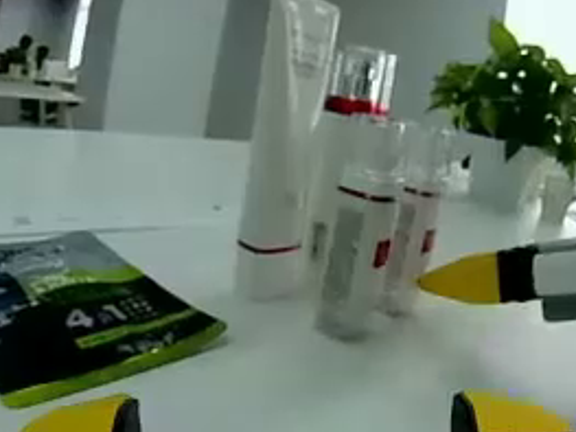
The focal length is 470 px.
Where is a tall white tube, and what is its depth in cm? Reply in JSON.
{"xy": [303, 23], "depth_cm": 25.2}
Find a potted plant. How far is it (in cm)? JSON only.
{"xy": [522, 110], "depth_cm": 80.2}
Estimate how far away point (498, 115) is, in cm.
81.6
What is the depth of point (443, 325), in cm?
28.5
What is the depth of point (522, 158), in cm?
79.8
